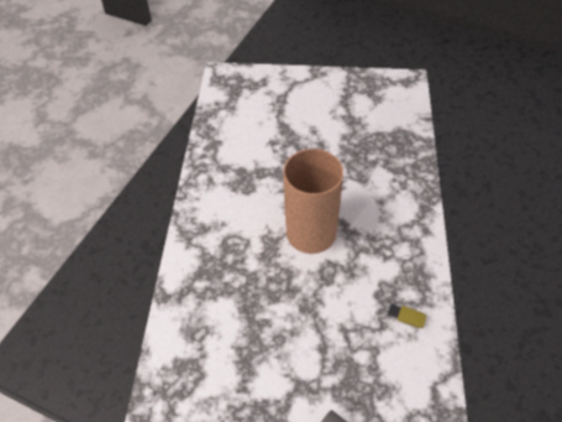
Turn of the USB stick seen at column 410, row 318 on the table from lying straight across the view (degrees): 23°
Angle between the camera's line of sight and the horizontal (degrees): 53°
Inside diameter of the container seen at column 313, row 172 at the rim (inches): 2.4 inches
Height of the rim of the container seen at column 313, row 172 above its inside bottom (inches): 4.3 inches
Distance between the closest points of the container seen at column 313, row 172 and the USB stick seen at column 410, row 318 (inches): 3.8 inches
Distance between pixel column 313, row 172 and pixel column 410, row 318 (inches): 7.4 inches
